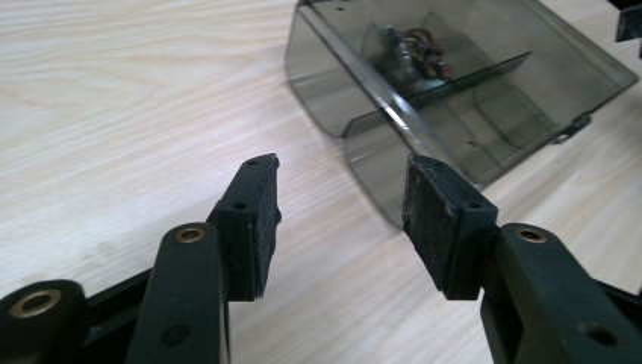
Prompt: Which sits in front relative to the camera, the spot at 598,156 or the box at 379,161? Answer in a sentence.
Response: The box at 379,161 is closer to the camera.

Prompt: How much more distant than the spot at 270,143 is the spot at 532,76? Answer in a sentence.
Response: The spot at 532,76 is farther by 7.5cm.

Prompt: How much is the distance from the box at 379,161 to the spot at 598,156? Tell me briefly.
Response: Straight line: 21.2cm.

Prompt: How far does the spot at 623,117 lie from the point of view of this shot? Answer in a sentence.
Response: The depth is 29.1cm.

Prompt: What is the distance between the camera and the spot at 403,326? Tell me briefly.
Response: Approximately 14.6cm.

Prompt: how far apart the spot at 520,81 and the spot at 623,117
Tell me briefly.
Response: 12.1cm

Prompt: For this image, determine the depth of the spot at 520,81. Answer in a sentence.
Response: The camera is 25.5cm from the spot at 520,81.

